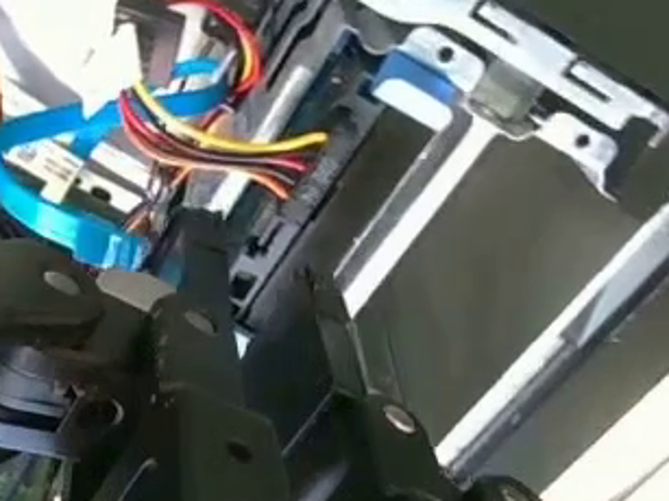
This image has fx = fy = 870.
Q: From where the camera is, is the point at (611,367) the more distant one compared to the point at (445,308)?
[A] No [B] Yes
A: A
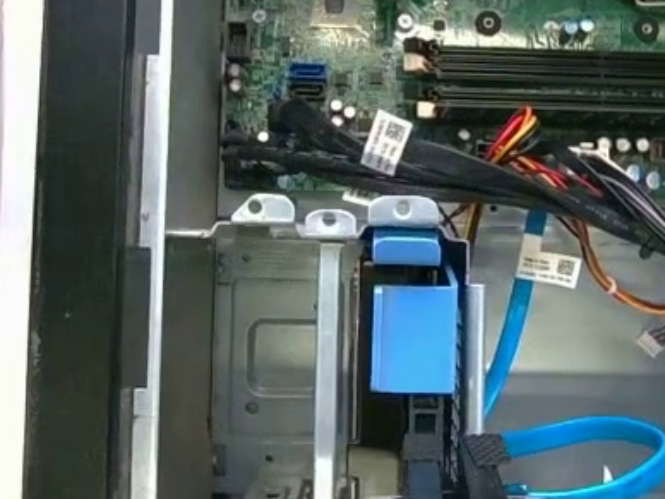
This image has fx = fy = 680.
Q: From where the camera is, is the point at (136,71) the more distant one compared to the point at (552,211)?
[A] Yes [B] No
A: B
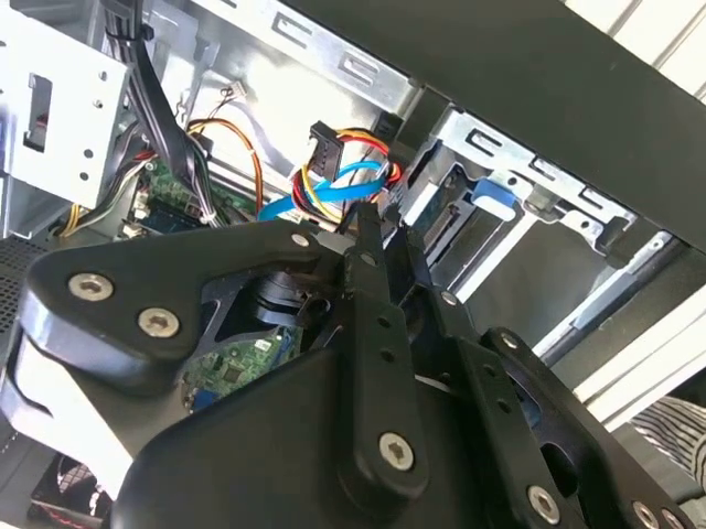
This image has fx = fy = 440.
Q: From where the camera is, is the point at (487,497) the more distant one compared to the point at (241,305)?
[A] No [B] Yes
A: A
